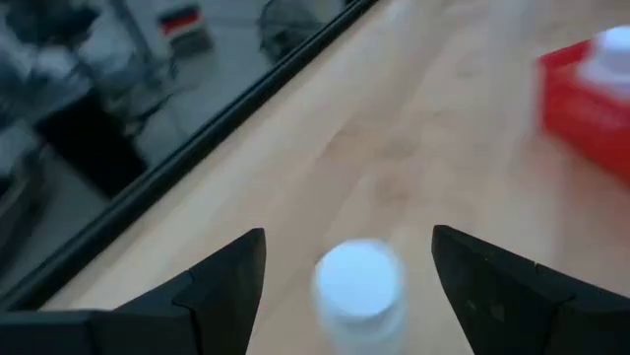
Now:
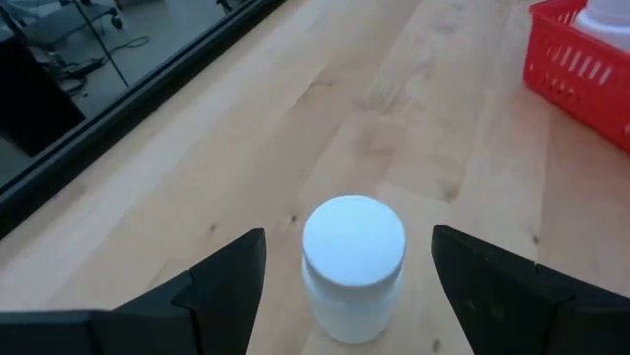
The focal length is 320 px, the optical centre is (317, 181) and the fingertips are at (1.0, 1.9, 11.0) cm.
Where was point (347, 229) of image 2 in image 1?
[353, 271]
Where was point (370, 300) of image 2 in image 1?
[375, 330]
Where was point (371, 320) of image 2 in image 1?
[380, 349]
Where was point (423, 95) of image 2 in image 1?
[441, 141]
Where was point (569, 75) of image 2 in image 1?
[577, 122]
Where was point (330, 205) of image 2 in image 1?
[341, 249]
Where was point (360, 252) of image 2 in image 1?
[364, 289]
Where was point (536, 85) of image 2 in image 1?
[550, 130]
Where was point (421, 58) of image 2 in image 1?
[441, 105]
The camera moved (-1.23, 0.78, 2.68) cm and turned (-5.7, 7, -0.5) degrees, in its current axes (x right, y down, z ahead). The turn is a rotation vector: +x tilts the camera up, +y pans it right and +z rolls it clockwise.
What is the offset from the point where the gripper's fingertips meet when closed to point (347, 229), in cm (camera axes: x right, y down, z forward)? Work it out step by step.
In image 1: (353, 271)
Lens distortion: small
With the camera's turn undone = (353, 271) rotated by (5.7, -7, 0.5) degrees = (313, 237)
Shift in x = 313 - 347 = -34 px
Pixels from centre = 313 - 317 = -4 px
Depth = (focal length * move right - pixels from centre * move ahead) / shift = (320 * (-1.23) - (-4) * 2.68) / (-34) = (-393.6 - (-10.72)) / (-34) = -382.88 / (-34) = 11.3 cm
Right of the camera = (x - centre x) * depth / focal length = (347 - 317) * 11.3 / 320 = 1.1 cm
Down from the camera = (y - centre y) * depth / focal length = (229 - 181) * 11.3 / 320 = 1.7 cm
Offset = (right, down, depth) - fingertips = (1.1, 1.7, 11.3) - (1.0, 1.9, 11.0) = (0.1, -0.2, 0.3) cm
Between the fingers? yes
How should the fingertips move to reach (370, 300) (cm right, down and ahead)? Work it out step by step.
In image 1: (375, 330)
Lens distortion: small
With the camera's turn undone = (375, 330) rotated by (5.7, -7, 0.5) degrees = (333, 291)
Shift in x = 333 - 370 = -37 px
Pixels from centre = 333 - 317 = 16 px
Depth = (focal length * move right - pixels from centre * move ahead) / shift = (320 * (-1.23) - 16 * 2.68) / (-37) = (-393.6 - 42.88) / (-37) = -436.48 / (-37) = 11.8 cm
Right of the camera = (x - centre x) * depth / focal length = (370 - 317) * 11.8 / 320 = 2.0 cm
Down from the camera = (y - centre y) * depth / focal length = (300 - 181) * 11.8 / 320 = 4.4 cm
Offset = (right, down, depth) - fingertips = (2.0, 4.4, 11.8) - (1.0, 1.9, 11.0) = (1.0, 2.5, 0.8) cm
Between the fingers? no
